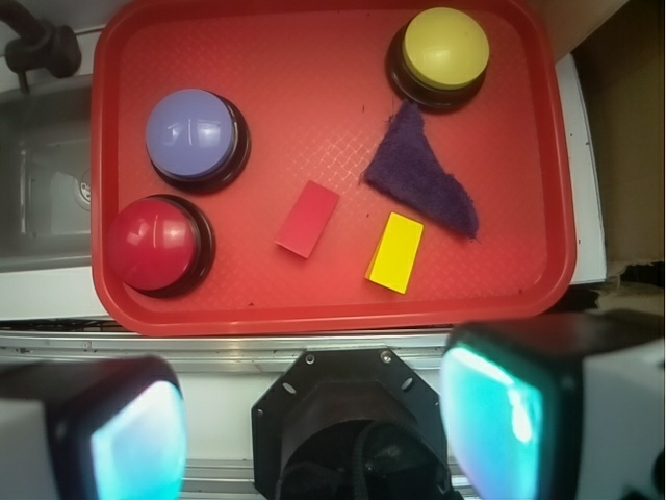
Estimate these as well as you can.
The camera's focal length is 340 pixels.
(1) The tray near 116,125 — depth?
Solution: Along the camera's viewing axis, the tray near 116,125 is 29.4 cm out.
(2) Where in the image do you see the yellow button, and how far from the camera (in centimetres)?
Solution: 446,49, 26.1 cm
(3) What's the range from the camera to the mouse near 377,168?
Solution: I can't spot any mouse.
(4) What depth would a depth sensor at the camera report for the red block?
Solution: The range from the camera to the red block is 27.9 cm.
